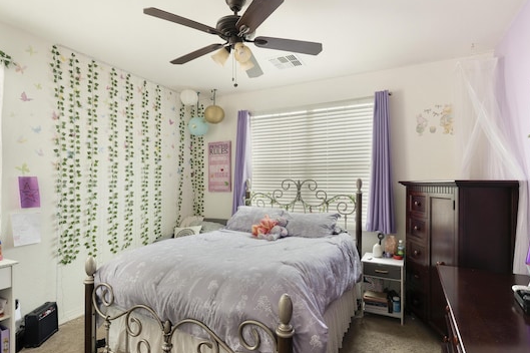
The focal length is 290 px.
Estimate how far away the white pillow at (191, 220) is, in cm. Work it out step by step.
Edge pixels: (180, 222), (203, 219)
Actual span ~ 36.0 cm
Apparent span = sqrt((203 - 180)**2 + (222 - 219)**2) = 23 px
Distance from the camera = focal length * actual span / apparent span = 290 * 36.0 / 23 = 453.9 cm
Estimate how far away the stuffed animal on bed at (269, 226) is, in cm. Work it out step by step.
Edge pixels: (251, 228), (288, 232)
Actual span ~ 38.2 cm
Apparent span = sqrt((288 - 251)**2 + (232 - 228)**2) = 37 px
Distance from the camera = focal length * actual span / apparent span = 290 * 38.2 / 37 = 299.4 cm
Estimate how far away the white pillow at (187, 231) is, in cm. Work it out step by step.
Edge pixels: (173, 232), (202, 228)
Actual span ~ 40.0 cm
Apparent span = sqrt((202 - 173)**2 + (232 - 228)**2) = 29 px
Distance from the camera = focal length * actual span / apparent span = 290 * 40.0 / 29 = 400.0 cm
